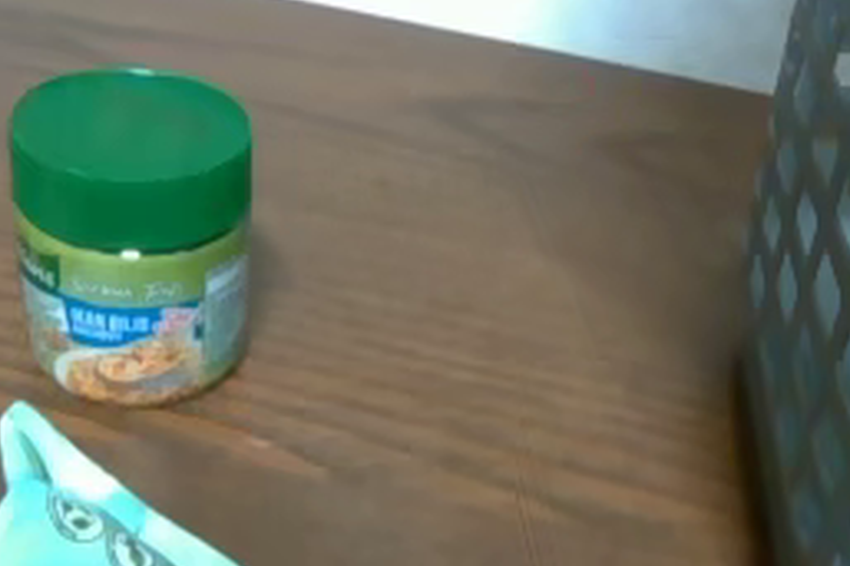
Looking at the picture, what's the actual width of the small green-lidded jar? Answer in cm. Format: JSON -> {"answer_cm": 6.0}
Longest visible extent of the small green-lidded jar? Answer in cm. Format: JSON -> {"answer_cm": 9.9}
